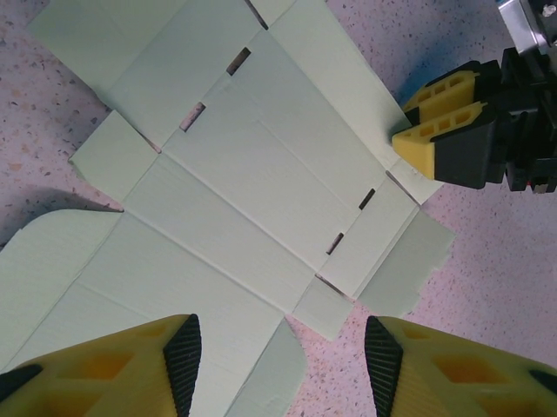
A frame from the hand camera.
the spot at (471,50) depth value:
0.332 metres
the spot at (310,229) depth from viewpoint:
0.260 metres
the spot at (77,307) depth value:
0.186 metres
viewer distance to the spot at (517,201):
0.415 metres
the spot at (297,162)/the spot at (103,106) farther from lens:
the spot at (297,162)
the spot at (412,208) camera depth:
0.317 metres
